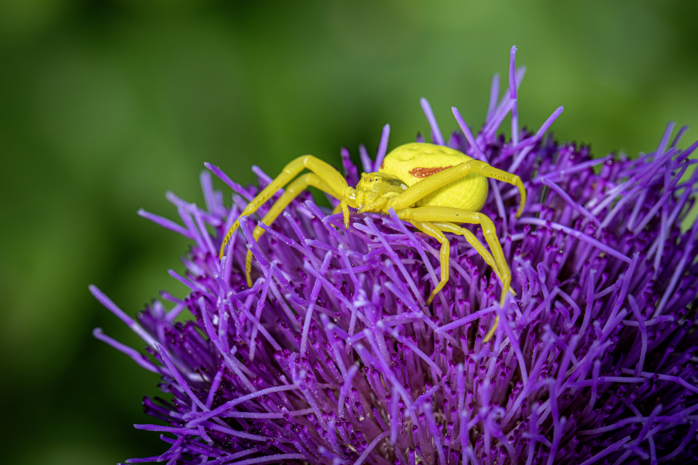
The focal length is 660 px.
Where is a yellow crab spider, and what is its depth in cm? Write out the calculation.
Pixel: (410, 197)
Edge pixels: (259, 192), (521, 209)
Apparent size = sqrt((521 - 259)^2 + (209 - 192)^2) = 263 px
True size: about 1.8 cm
Depth = focal length * true size / apparent size = 660 * 1.8 / 263 = 4.5 cm
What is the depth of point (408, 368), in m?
0.043
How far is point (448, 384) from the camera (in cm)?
4.1
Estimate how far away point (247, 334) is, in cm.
4.6
